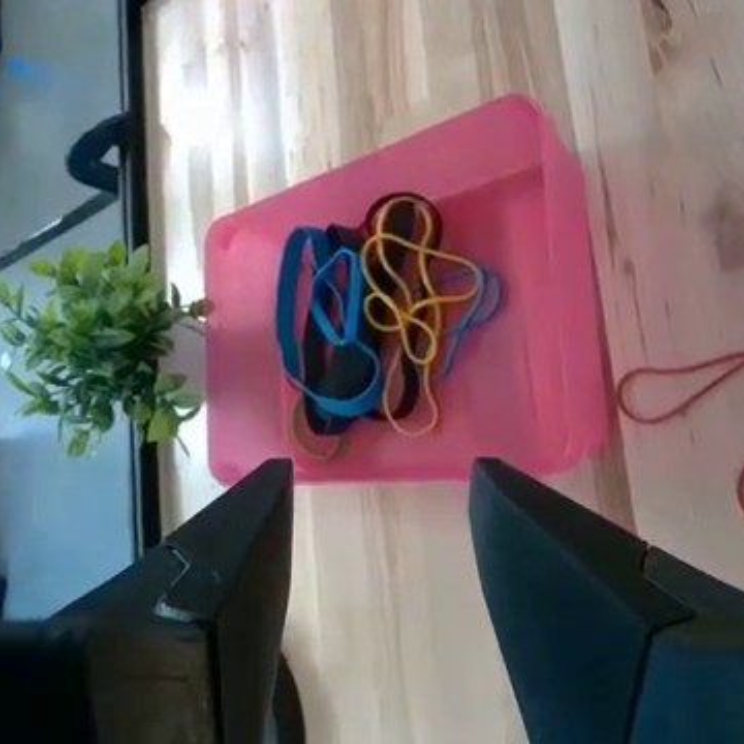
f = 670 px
**To line the hand up with the pink bin at (x=486, y=164), how far left or right, and how far up or down in m? Reply in plain English.**
It needs 0.077 meters to the right and 0.040 meters up.

**Tell me how far into the scene the small plant at (x=91, y=342) sits, measured from the camera. I need it in m. Reply in plain English.**
Approximately 0.447 meters.

**What is the distance between the camera and the pink bin at (x=486, y=164) in m? Reply in plain English.**
0.384 meters, roughly.

**How far should the hand move laterally to line up with the small plant at (x=91, y=342) in m? Reply in plain English.**
Should be 0.173 meters to the left.

